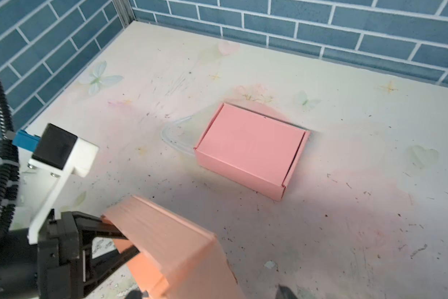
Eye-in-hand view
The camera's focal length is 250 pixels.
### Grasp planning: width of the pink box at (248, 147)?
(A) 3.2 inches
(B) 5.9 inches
B

